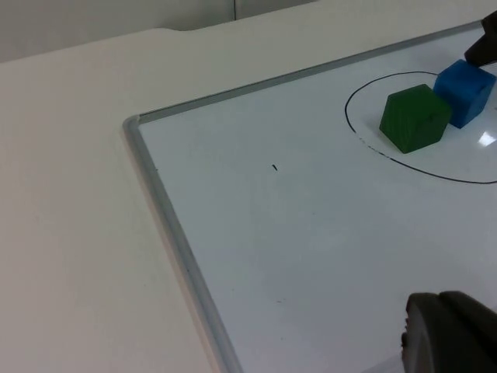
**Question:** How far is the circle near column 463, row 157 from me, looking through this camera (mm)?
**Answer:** approximately 533mm

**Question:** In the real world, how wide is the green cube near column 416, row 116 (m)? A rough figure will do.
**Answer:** approximately 0.08m

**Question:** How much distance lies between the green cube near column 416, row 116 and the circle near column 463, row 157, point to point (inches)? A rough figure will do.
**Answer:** approximately 3in

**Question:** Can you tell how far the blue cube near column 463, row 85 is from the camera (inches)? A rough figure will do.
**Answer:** approximately 21in

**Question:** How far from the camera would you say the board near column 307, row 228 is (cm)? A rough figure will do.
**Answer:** approximately 47cm

